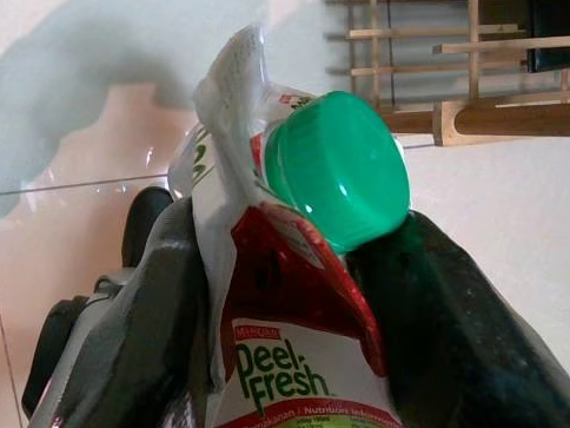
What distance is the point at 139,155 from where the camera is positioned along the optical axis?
0.608 meters

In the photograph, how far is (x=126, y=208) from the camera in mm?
620

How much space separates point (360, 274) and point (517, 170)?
0.723 metres

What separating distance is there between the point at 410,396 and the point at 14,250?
640 millimetres

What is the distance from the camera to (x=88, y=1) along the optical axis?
0.556m

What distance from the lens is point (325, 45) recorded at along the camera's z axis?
627 millimetres

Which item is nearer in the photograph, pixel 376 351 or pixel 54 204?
pixel 376 351

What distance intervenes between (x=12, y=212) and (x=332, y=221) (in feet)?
2.056

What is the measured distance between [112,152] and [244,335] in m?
0.567

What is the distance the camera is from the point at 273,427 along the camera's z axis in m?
0.086

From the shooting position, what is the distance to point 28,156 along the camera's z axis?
57.6 centimetres

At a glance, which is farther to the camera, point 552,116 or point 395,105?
point 395,105

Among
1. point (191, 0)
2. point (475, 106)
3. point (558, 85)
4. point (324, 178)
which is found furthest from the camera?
point (558, 85)

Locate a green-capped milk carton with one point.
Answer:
(303,314)

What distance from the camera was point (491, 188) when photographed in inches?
28.32

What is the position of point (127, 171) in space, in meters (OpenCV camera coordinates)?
(-0.208, -0.056, 0.609)

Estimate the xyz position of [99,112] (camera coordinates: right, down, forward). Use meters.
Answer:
(-0.239, -0.130, 0.586)

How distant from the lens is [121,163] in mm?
605
